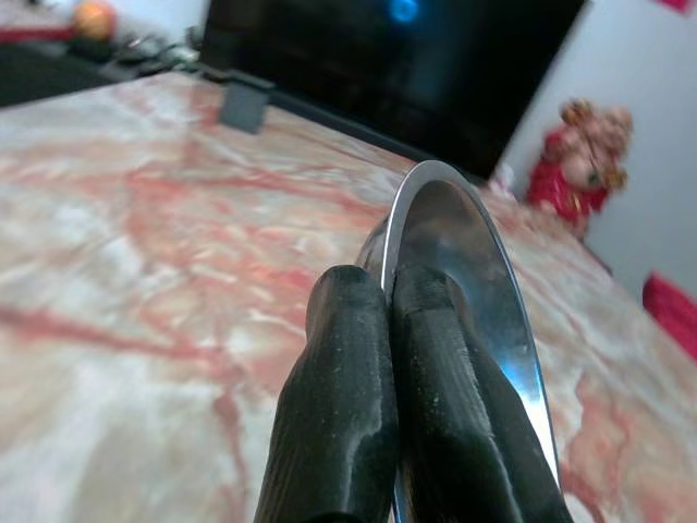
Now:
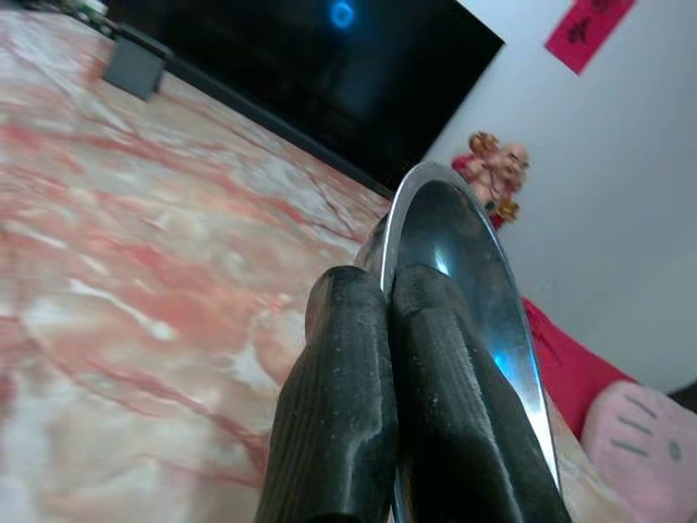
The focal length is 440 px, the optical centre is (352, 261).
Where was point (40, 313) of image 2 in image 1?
[237, 341]
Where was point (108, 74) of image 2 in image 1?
[223, 117]
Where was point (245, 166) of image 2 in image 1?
[353, 180]
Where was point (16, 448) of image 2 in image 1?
[256, 458]
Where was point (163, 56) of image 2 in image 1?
[267, 90]
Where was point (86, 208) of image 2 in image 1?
[241, 244]
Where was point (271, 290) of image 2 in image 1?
hidden
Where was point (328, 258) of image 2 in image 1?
hidden
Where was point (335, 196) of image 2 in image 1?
hidden
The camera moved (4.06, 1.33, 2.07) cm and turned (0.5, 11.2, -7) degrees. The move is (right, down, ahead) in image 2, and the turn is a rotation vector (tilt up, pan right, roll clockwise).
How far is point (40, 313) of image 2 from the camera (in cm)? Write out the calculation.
Match in image 1: (237, 341)
Lens distortion: small
Corrected for the turn = (237, 341) rotated by (-0.5, -11.2, 7) degrees = (129, 330)
Parallax in x = 129 - 40 = 89 px
Pixels from centre = 129 - 352 = -223 px
Depth = (focal length * move right - pixels from centre * move ahead) / parallax = (440 * 4.06 - (-223) * 2.07) / 89 = (1786.4 - (-461.61)) / 89 = 2248.01 / 89 = 25.3 cm
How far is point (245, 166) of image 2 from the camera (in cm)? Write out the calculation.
Match in image 1: (353, 180)
Lens distortion: small
Corrected for the turn = (353, 180) rotated by (-0.5, -11.2, 7) degrees = (276, 178)
Parallax in x = 276 - 245 = 31 px
Pixels from centre = 276 - 352 = -76 px
Depth = (focal length * move right - pixels from centre * move ahead) / parallax = (440 * 4.06 - (-76) * 2.07) / 31 = (1786.4 - (-157.32)) / 31 = 1943.72 / 31 = 62.7 cm
